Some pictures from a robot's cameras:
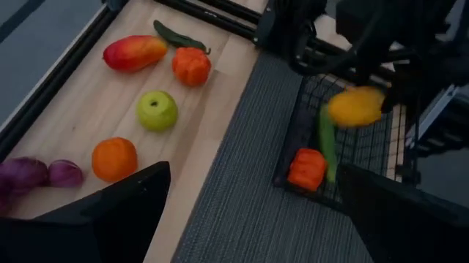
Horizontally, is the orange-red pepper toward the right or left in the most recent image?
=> Right.
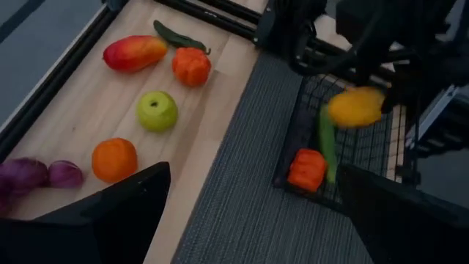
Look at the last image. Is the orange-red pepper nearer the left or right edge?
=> Right.
